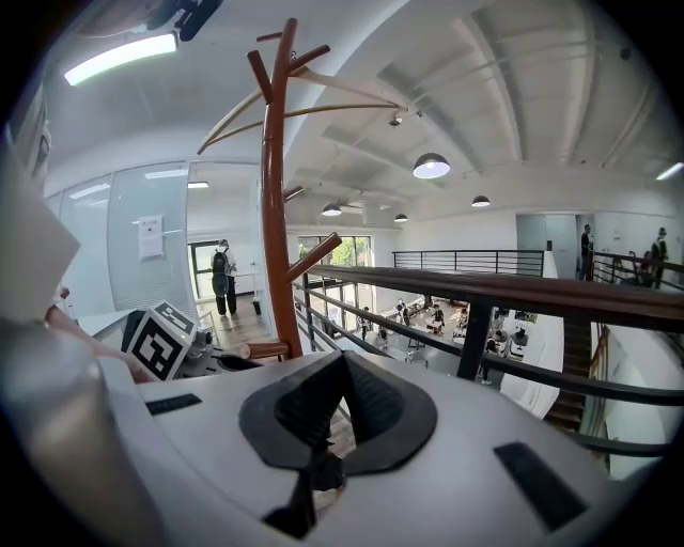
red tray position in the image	Not found.
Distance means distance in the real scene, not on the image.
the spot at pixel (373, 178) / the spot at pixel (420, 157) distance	2.82 m.
